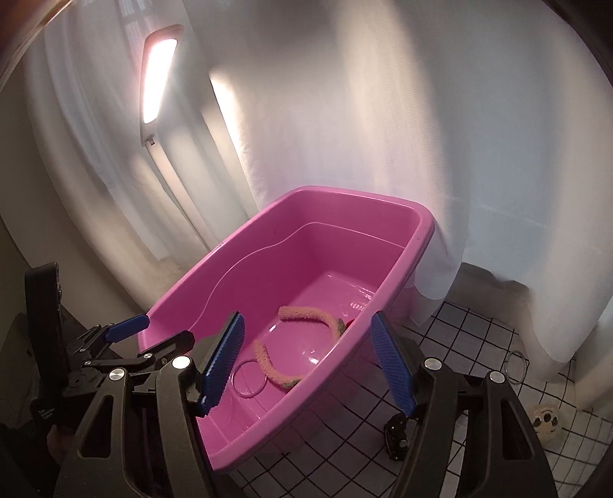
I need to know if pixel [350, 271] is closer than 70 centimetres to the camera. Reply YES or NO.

YES

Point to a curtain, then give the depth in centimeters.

[421, 114], 16.1 centimetres

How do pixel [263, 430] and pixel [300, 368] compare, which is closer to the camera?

pixel [263, 430]

